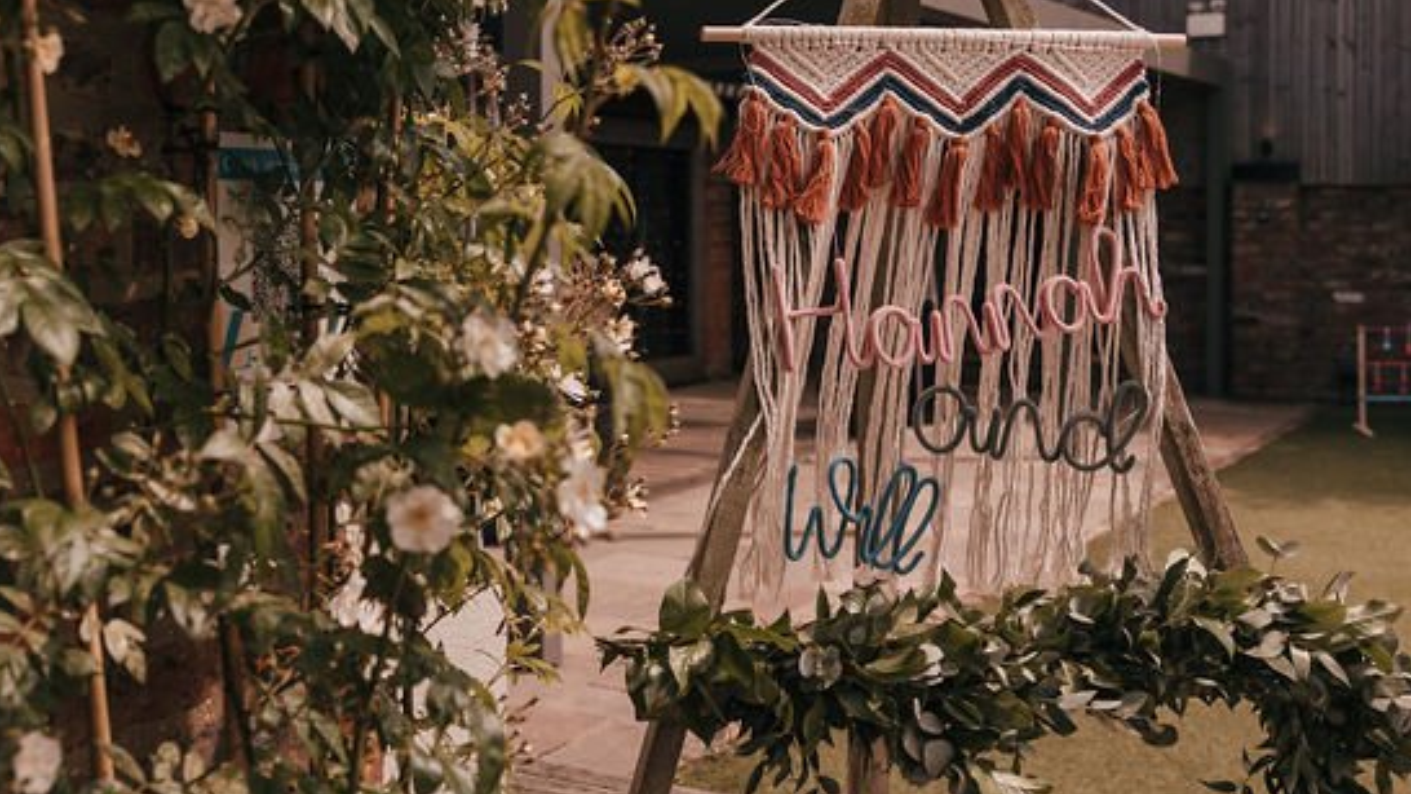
Question: What would you say the width of the macrame wall hanging is?
Answer: 2.1 feet

